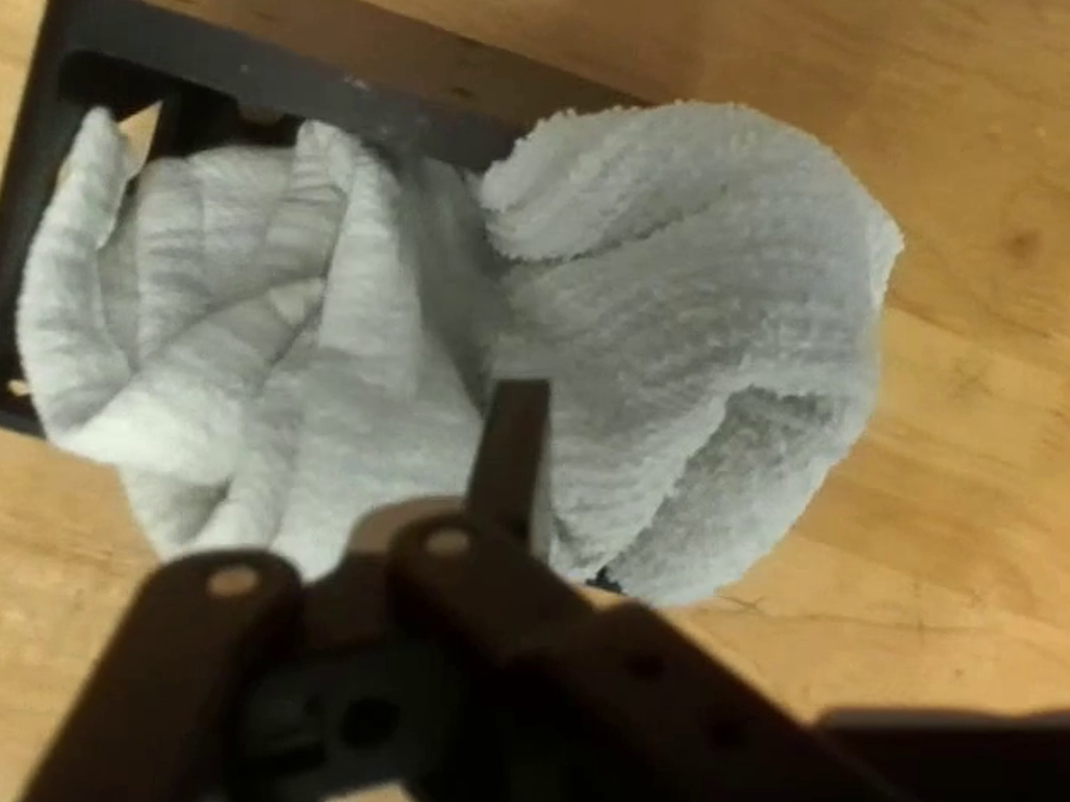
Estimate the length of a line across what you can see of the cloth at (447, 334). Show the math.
Actual size ≈ 14.4 cm
Endpoints: (17, 298), (878, 371)
Apparent size = √((878 − 17)² + (371 − 298)²) = 864 px
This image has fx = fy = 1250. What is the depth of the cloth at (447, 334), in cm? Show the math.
Distance = focal length × actual size ÷ apparent size = 1250 × 14.4 ÷ 864 = 20.8 cm
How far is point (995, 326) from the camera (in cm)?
37.7
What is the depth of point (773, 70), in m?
0.35
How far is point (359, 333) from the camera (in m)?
0.21
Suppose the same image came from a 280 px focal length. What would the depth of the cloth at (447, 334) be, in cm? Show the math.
Distance = focal length × actual size ÷ apparent size = 280 × 14.4 ÷ 864 = 4.7 cm
